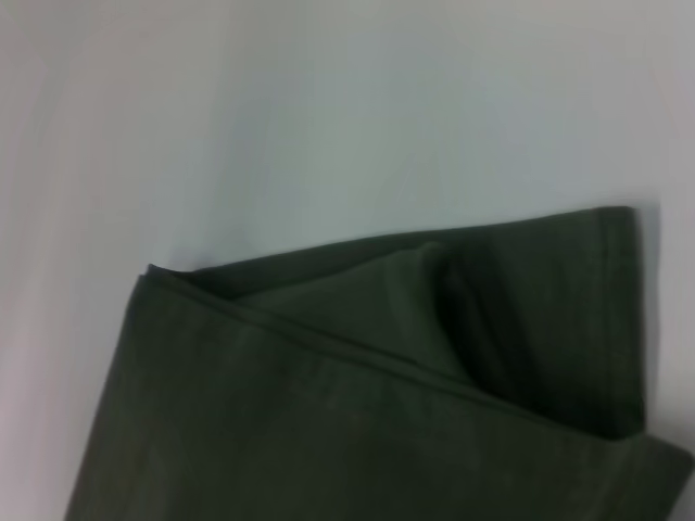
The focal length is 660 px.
Prompt: How far is the spot at pixel x=354, y=187 beyond the stitched hem located at x=369, y=356 as seen from the camera (m)?
Response: 0.047 m

Prompt: Depth reading at the spot at pixel x=534, y=225 (m)?
Response: 0.232 m

Prompt: What's the distance from my viewpoint to the spot at pixel x=604, y=29 (m)?
Response: 0.238 m

Prompt: How far is the spot at pixel x=583, y=52 located from the spot at pixel x=546, y=143 (m)?
Response: 0.036 m

Prompt: Estimate the distance between the camera and the spot at pixel x=583, y=52. Measure in m.
Response: 0.241 m

Prompt: Need the farther of the spot at pixel x=382, y=375 and the spot at pixel x=220, y=104 from the camera.
Response: the spot at pixel x=220, y=104

Prompt: Range to the spot at pixel x=546, y=143 (m)?
Response: 0.240 m

